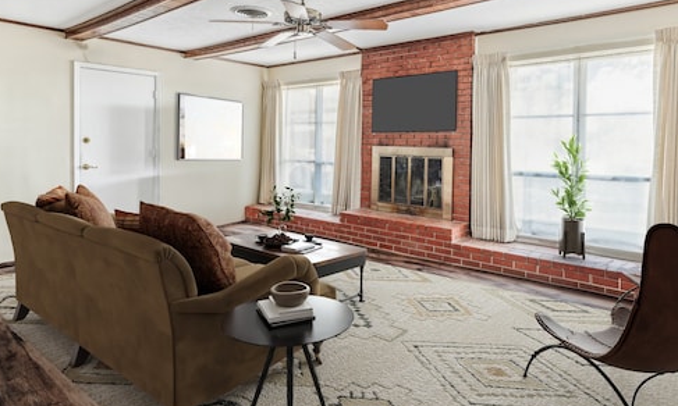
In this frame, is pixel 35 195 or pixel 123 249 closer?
pixel 123 249

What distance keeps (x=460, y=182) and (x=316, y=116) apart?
261 centimetres

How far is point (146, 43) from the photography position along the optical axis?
19.4ft

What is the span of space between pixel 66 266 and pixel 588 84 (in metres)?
4.44

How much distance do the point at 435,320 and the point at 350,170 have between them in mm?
3203

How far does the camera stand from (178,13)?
4.51 meters

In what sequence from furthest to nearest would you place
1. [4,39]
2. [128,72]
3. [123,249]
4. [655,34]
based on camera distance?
[128,72] > [4,39] > [655,34] > [123,249]

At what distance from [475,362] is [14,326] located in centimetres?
298

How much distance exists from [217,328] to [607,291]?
3.31m

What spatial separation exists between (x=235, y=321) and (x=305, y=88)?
5.50 meters

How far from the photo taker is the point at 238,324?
6.17 ft

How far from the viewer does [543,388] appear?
2.45m

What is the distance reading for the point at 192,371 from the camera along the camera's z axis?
209 cm

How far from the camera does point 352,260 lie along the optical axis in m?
3.57

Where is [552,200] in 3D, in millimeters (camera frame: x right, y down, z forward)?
(2167, -22, 4703)

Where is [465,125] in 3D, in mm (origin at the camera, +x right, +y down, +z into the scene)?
(1402, -854, 5130)

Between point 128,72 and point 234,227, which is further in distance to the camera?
point 234,227

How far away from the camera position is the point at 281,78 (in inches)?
283

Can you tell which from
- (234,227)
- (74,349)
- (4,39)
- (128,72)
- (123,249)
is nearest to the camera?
(123,249)

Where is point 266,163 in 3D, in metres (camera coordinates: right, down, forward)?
(-1.10, -0.62, 7.36)

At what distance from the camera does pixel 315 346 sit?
2.79m

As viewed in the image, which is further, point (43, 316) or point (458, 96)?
point (458, 96)

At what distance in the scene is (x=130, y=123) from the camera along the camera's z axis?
595 cm
